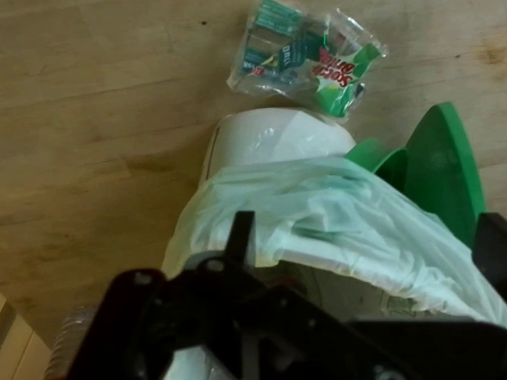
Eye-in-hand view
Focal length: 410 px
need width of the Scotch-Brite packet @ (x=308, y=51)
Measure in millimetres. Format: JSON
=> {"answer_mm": 77}
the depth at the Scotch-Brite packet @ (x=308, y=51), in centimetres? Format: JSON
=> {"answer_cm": 34.2}
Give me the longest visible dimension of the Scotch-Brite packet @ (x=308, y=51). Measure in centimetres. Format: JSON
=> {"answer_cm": 11.1}
